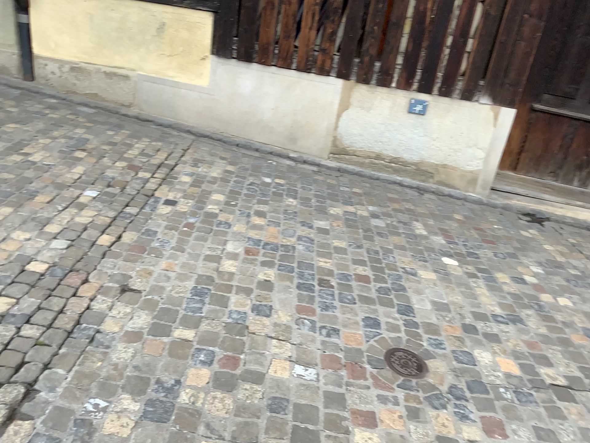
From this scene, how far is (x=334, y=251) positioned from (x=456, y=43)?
2.19 meters

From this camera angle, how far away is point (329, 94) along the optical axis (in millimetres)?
4246

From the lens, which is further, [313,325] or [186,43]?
[186,43]

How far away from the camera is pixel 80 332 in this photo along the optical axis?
1.92 metres

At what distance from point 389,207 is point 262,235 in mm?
1266

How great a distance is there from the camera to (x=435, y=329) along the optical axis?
7.80ft

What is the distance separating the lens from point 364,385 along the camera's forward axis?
6.38ft

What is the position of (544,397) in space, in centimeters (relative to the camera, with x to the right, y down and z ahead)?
(107, 74, 206)

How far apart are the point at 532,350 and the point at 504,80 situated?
2549 millimetres

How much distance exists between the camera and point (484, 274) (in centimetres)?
303

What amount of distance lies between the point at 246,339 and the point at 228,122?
2773mm

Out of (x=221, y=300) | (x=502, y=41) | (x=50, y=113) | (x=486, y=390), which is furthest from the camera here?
(x=50, y=113)

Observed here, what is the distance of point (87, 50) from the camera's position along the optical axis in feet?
14.3

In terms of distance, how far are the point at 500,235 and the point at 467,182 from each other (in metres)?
0.88

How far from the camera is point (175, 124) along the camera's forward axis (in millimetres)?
4508

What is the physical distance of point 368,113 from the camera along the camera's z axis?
426cm

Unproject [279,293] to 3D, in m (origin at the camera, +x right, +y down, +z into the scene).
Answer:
(-0.06, 0.36, 2.44)

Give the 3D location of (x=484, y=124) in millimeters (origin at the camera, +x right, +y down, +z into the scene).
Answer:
(1677, -841, 4234)

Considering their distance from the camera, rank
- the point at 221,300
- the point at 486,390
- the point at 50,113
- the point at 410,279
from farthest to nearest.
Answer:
1. the point at 50,113
2. the point at 410,279
3. the point at 221,300
4. the point at 486,390

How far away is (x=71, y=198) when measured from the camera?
289 cm

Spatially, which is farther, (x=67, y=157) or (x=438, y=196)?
(x=438, y=196)

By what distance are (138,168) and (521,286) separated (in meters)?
2.66
